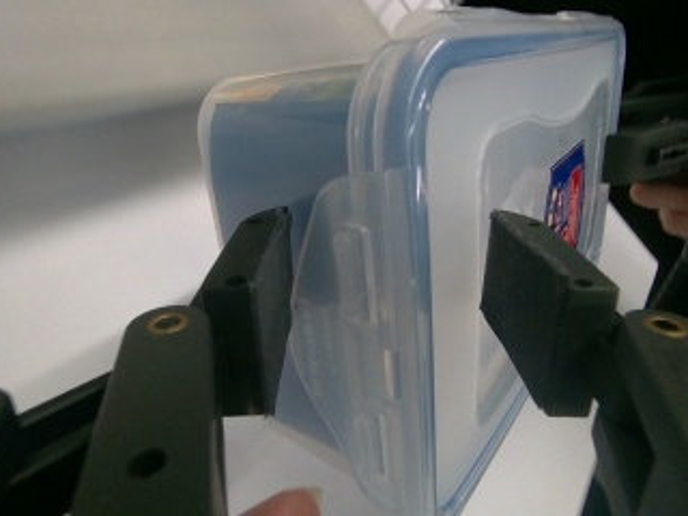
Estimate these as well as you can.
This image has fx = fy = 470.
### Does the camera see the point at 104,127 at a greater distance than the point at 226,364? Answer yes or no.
Yes

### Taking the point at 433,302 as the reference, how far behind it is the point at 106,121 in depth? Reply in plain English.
From the camera, the point at 106,121 is more distant than the point at 433,302 by 9.8 cm.

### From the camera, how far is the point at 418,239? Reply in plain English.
The camera sees the point at 418,239 at a depth of 9.8 cm.

